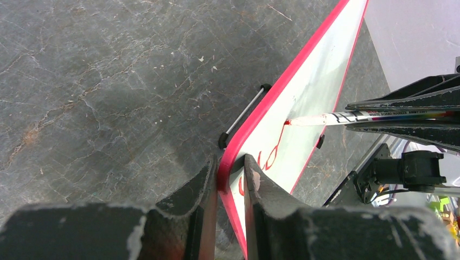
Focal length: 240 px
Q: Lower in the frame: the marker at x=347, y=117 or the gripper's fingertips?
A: The gripper's fingertips
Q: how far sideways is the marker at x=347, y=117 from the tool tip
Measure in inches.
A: Right 3.7 inches
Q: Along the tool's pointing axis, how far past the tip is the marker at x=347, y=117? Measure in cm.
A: Around 4.5 centimetres
